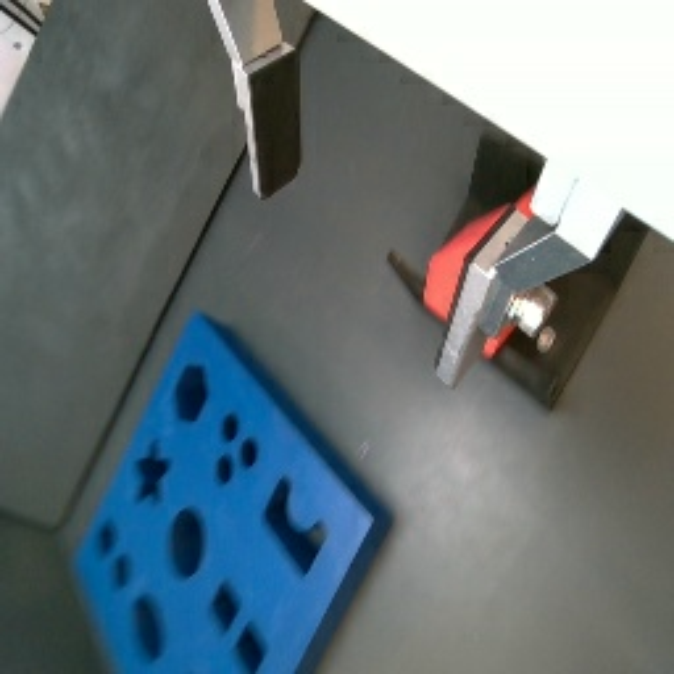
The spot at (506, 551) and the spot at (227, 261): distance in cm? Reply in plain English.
They're about 34.0 cm apart.
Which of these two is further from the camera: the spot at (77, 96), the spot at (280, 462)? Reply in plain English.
The spot at (77, 96).
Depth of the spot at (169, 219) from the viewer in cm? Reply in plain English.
Approximately 46.3 cm.
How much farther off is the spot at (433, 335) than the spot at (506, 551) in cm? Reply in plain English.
Around 5.2 cm deeper.
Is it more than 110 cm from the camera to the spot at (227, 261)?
No.
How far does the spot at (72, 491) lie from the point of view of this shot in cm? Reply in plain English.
Looks like 49.5 cm.
